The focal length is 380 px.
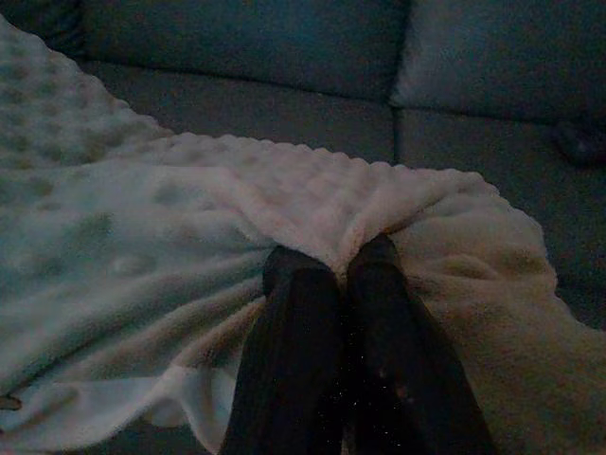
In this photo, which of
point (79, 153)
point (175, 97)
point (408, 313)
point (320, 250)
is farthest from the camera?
point (175, 97)

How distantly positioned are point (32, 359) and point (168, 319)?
0.029m

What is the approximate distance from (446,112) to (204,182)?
0.535 m

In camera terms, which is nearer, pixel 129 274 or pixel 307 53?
pixel 129 274

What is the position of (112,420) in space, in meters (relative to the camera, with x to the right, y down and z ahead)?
(-0.041, 0.043, 0.082)

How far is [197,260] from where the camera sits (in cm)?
10.6

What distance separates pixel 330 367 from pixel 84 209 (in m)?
0.092

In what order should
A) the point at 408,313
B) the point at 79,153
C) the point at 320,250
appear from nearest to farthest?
the point at 408,313 → the point at 320,250 → the point at 79,153

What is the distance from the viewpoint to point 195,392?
0.081 metres

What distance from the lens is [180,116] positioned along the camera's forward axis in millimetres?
509

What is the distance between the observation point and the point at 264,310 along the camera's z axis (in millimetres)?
72

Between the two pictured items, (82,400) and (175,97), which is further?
(175,97)

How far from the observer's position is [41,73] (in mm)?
175

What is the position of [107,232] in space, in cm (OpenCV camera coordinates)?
(-5.5, 0.3, 10.8)

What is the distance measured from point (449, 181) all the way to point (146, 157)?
0.118m

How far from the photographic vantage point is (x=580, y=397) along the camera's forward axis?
0.072 m

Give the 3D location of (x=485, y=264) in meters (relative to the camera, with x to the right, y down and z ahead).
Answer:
(0.052, 0.012, 0.108)

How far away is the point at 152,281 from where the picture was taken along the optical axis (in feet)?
0.323

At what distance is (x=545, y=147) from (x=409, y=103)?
19.8 cm

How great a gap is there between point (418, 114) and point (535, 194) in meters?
0.202

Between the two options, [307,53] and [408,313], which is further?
[307,53]

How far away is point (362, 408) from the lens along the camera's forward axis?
0.065 metres

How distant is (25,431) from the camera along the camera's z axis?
8.0 centimetres
